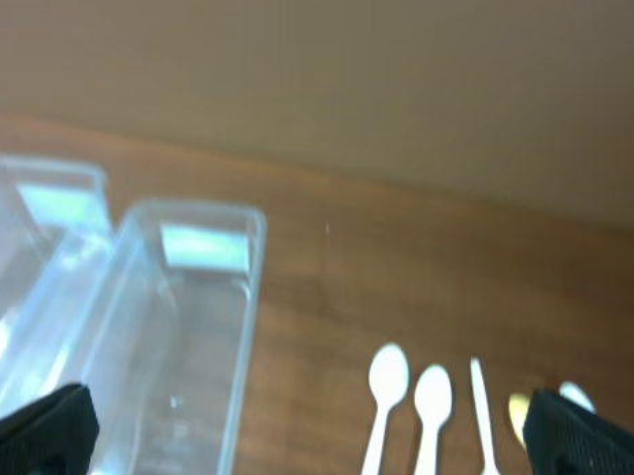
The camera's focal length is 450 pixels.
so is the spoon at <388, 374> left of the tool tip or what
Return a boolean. false
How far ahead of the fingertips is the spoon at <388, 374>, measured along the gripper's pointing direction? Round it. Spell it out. twenty-seven centimetres
